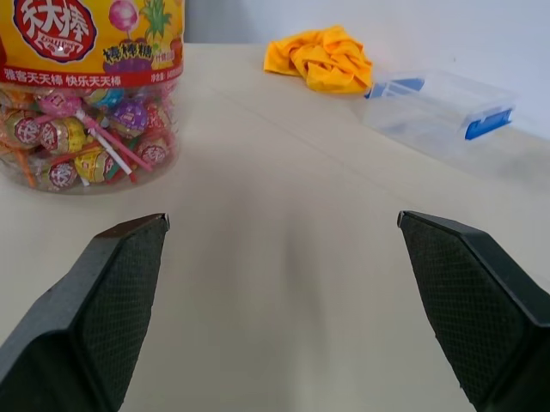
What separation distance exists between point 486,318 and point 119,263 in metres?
0.07

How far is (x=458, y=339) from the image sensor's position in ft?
0.24

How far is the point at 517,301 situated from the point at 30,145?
27.8 cm

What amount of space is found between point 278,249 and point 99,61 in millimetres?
166

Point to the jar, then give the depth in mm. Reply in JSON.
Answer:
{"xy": [95, 95], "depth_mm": 220}

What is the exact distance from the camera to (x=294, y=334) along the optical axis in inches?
6.96

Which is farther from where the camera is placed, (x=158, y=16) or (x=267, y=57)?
(x=267, y=57)

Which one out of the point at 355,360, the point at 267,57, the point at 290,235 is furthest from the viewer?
the point at 267,57

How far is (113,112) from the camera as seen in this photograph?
0.23m

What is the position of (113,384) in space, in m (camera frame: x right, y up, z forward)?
(-0.030, -0.035, 0.065)

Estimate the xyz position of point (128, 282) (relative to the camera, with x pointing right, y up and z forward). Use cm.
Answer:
(-3.0, -1.7, 7.2)

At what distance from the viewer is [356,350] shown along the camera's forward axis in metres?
0.17

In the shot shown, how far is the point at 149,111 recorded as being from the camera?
0.824 ft

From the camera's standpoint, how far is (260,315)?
0.18 m

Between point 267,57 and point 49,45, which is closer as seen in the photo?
point 49,45

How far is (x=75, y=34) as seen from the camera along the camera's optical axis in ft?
0.64

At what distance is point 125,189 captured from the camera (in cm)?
26.6
